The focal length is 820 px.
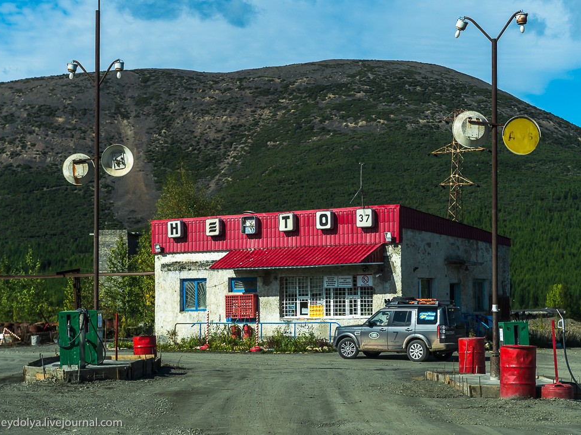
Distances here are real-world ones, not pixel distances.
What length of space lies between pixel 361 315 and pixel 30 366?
1505 centimetres

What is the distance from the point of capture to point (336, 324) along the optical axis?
31.3m

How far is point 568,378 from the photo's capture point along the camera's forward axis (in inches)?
736

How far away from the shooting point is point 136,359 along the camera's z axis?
22.0 m

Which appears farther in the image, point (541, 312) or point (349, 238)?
point (541, 312)

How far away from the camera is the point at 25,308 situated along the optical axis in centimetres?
5491

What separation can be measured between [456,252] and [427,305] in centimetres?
1019

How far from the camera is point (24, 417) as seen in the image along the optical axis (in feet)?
42.9

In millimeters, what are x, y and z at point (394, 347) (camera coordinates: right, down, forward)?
(3225, 4034, 25321)

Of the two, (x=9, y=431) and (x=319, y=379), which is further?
(x=319, y=379)

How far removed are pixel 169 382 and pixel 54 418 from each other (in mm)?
5755

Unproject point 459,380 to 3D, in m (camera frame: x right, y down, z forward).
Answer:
(3.49, 3.36, 16.90)

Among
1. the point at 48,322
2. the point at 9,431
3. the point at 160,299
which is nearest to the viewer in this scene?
the point at 9,431

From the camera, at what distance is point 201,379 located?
19324mm

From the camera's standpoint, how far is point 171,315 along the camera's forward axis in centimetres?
3507

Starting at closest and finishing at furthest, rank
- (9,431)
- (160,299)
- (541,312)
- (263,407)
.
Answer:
(9,431) < (263,407) < (160,299) < (541,312)

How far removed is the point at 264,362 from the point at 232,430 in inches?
523

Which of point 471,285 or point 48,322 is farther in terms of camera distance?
point 48,322

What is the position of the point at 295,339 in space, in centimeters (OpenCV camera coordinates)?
(19, 461, 3097)

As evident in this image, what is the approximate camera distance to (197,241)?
115ft

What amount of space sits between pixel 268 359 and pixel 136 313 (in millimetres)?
28714

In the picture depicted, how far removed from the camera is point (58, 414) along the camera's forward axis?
13.4 metres

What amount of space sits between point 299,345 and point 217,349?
338 cm
